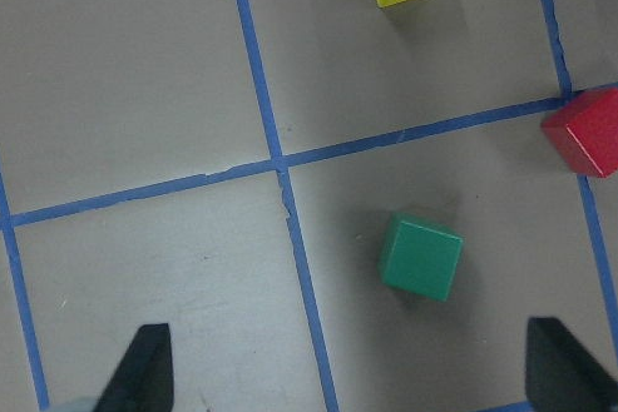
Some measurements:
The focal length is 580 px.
Prompt: left or right for the red block located at 598,132
Response: right

Prompt: How far is the red block located at 598,132 in front of your fingers, counting only the gripper's forward direction in cm?
Response: 26.8

Prompt: Which one, up or down in the camera frame, makes the tool point straight at the red block located at 598,132?
Response: up

